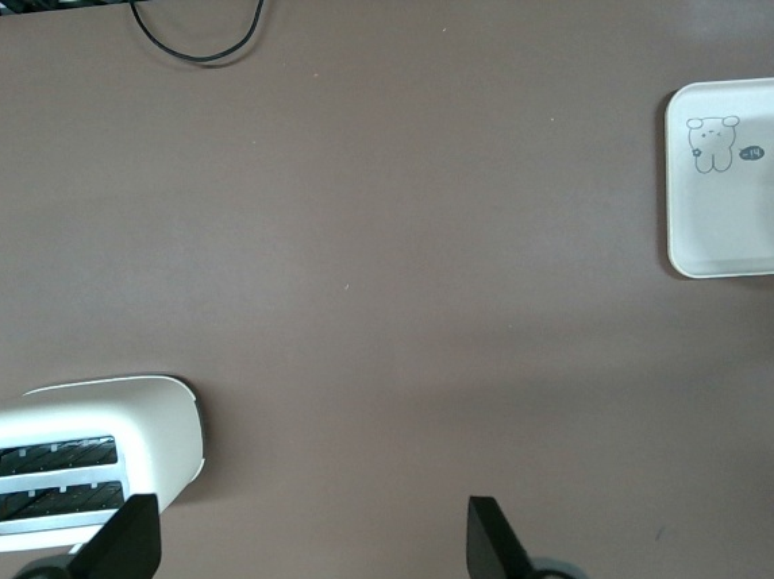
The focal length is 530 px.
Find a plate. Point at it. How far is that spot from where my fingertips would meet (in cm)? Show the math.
Where the fingertips would meet: at (313, 527), depth ≈ 16.4 cm
Plate: at (721, 120), depth ≈ 58.8 cm
Forward = object depth − fingertip depth = 58.8 − 16.4 = 42.4 cm
Right of the fingertips ≈ 43.7 cm
Down from the fingertips ≈ -29.9 cm
Distance = √(forward² + right² + down²) = √(42.4² + 43.7² + (-29.9)²) = 67.8 cm
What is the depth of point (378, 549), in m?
0.628
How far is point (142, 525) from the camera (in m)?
0.139
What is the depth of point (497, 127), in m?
0.598
